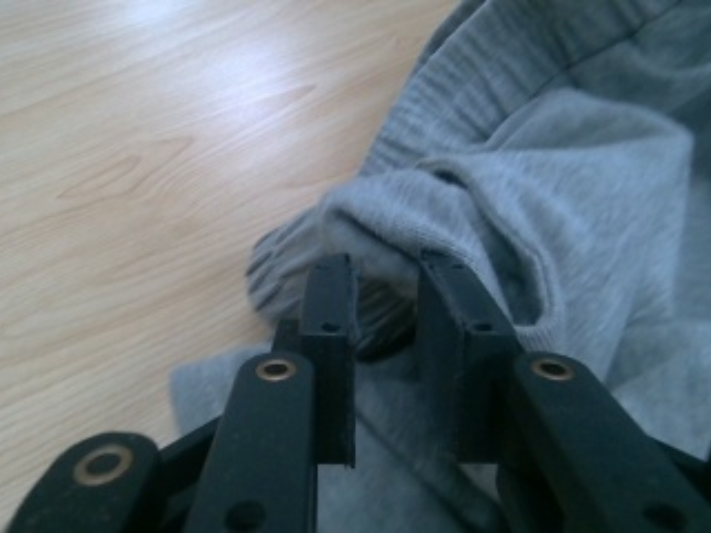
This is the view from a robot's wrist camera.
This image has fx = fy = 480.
Seen from the camera, the point at (687, 118) lies at a depth of 7.1 inches.
Seen from the camera, the point at (145, 369) lies at a depth of 6.0 inches.
Seen from the camera, the point at (149, 161) lies at a depth of 8.1 inches.
